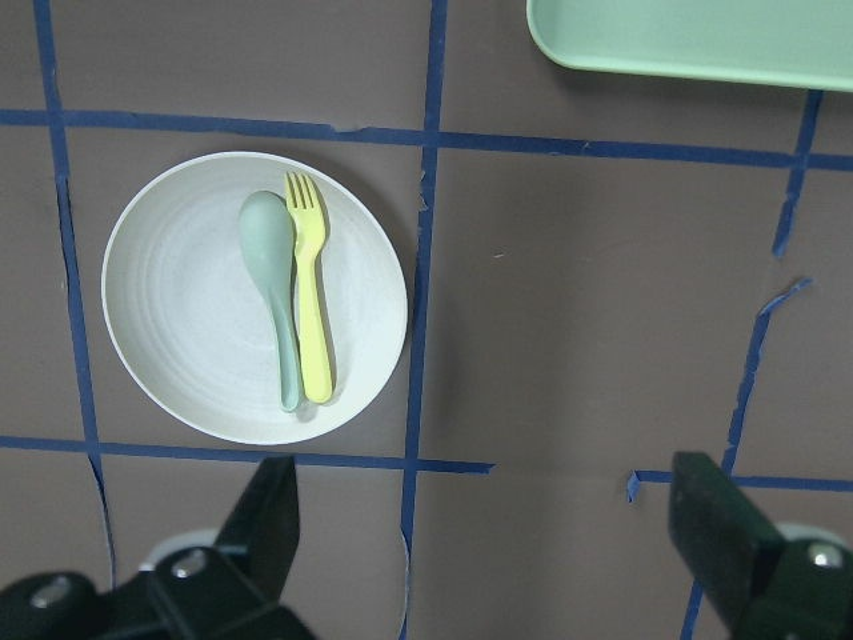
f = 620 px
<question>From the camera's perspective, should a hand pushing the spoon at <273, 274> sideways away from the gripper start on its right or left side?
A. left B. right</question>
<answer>B.</answer>
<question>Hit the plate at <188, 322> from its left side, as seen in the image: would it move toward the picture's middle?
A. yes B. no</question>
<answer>A.</answer>
